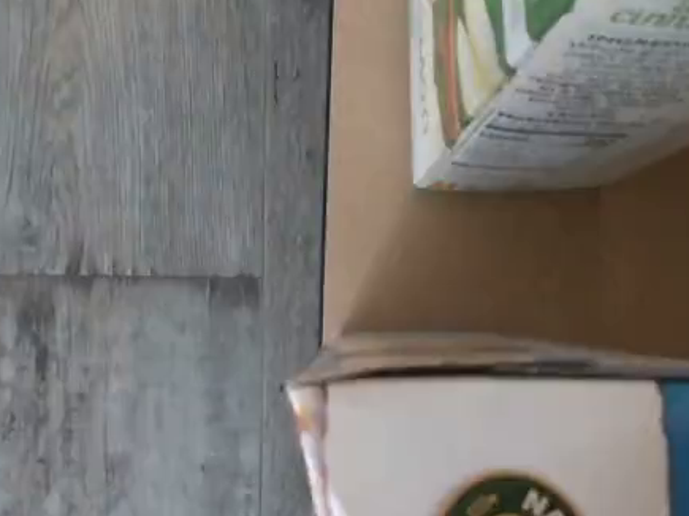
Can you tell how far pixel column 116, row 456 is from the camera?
around 15.7 inches
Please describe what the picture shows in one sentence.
The picture shows a close view of parts of printed packages beside and above a plain brown surface, with a grey plank floor on the left.
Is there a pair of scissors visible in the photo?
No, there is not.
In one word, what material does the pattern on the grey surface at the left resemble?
Wood
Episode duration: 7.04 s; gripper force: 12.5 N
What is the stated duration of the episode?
7.04 s
